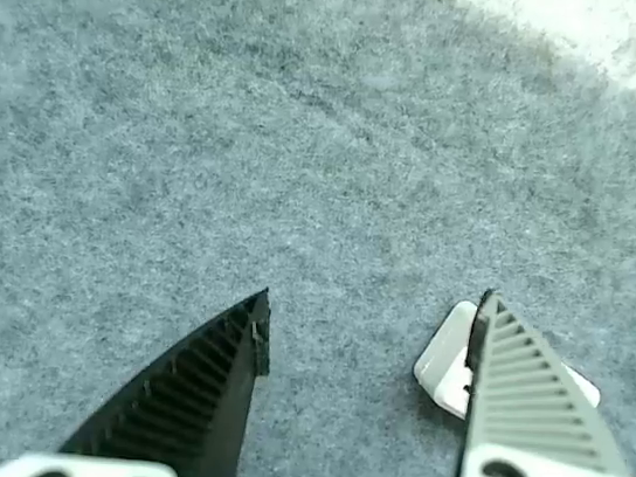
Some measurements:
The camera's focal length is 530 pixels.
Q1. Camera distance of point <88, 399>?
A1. Approximately 158 mm

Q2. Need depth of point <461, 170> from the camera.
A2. Approximately 154 mm

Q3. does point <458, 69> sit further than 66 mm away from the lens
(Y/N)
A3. Y

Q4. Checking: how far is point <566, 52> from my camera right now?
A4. Approximately 150 mm

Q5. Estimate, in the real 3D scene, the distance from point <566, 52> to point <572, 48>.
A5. Approximately 2 mm

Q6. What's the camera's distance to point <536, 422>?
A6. Approximately 89 mm

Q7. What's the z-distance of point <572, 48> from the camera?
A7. Approximately 150 mm

